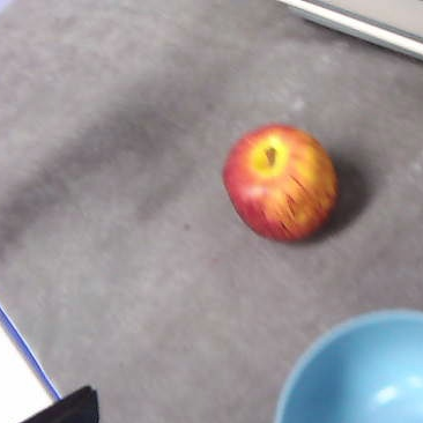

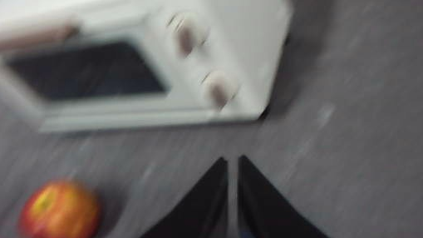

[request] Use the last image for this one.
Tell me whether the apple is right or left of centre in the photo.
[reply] left
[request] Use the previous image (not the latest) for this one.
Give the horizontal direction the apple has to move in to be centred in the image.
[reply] left
